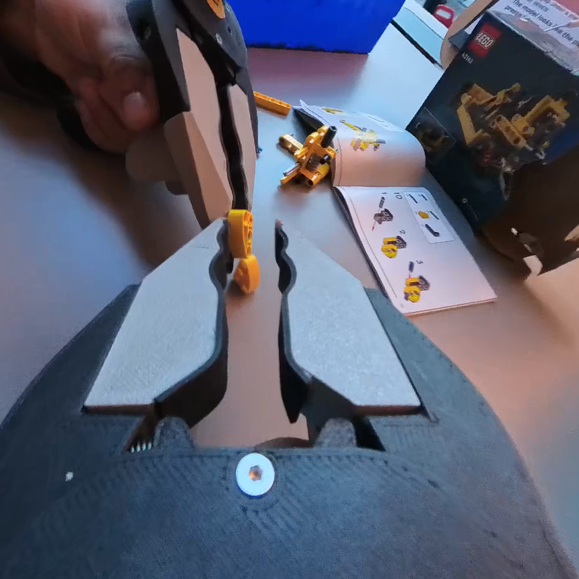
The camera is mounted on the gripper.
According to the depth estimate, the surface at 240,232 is 14.6 cm from the camera.
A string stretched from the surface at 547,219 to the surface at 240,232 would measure 25.5 cm.
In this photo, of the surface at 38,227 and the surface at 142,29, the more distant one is the surface at 38,227.
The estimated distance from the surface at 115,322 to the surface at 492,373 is 24.4 cm.
